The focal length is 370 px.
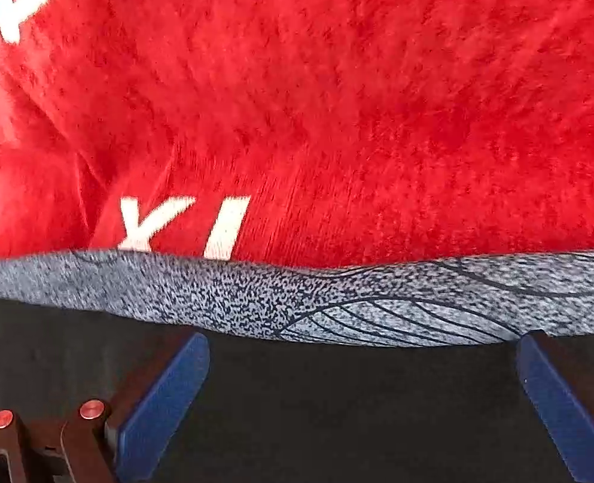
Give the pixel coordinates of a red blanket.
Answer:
(415, 55)

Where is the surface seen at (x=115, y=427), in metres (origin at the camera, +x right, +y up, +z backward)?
(-0.045, -0.044, -0.073)

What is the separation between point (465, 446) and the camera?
0.385ft

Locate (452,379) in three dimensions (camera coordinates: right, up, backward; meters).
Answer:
(0.058, -0.055, -0.128)

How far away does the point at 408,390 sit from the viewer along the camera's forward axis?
13.2 cm

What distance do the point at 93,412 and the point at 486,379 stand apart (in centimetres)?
13.3

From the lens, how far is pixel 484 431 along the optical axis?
4.60 inches

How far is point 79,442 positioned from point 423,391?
0.119 m

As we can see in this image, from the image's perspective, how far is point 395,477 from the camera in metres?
0.121

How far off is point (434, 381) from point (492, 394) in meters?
0.024

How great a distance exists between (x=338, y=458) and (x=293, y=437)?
20 millimetres

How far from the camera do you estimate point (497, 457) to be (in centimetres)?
11.1

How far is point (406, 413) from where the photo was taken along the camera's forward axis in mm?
129

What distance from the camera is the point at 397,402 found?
0.132 metres

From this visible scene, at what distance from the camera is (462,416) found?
0.122 metres
